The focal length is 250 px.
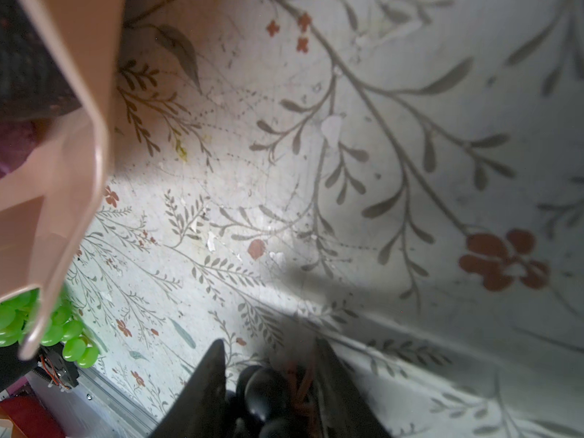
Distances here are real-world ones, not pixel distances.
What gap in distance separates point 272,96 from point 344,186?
0.04 m

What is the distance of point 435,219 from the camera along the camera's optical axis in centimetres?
7.4

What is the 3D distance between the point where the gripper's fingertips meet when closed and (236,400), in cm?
2.7

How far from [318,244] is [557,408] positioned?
0.08 m

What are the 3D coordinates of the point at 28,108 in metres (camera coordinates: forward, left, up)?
(0.071, 0.085, 0.033)

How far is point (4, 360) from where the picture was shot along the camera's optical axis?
1.009 ft

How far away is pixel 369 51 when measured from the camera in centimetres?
6.5

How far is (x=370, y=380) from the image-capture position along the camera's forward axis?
0.351ft

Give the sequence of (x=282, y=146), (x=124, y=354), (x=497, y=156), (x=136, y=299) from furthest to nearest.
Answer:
(x=124, y=354) > (x=136, y=299) > (x=282, y=146) > (x=497, y=156)

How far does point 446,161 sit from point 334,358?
0.211ft

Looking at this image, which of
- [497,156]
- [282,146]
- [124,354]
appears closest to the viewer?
[497,156]

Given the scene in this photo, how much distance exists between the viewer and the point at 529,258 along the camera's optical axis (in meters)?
0.07

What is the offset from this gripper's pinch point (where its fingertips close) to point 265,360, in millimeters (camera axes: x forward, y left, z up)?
(38, 5, -22)

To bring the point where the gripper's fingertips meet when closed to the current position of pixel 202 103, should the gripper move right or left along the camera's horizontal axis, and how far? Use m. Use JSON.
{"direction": "left", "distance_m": 0.025}

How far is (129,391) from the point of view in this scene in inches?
10.01

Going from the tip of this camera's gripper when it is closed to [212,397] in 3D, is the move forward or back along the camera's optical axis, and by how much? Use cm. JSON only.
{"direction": "back", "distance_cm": 2.3}

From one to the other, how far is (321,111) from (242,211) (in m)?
0.05

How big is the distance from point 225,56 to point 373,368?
0.12m

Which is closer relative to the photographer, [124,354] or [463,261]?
[463,261]

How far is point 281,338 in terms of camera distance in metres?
0.12

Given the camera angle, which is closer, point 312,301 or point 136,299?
point 312,301

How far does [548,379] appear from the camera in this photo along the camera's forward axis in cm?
7.9

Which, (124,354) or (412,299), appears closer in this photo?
(412,299)

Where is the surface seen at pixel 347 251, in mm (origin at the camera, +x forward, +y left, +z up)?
(89, -19, -11)

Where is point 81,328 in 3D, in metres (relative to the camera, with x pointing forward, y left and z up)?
(0.241, 0.221, -0.108)

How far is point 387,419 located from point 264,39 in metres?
0.15

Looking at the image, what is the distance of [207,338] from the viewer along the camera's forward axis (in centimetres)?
14.9
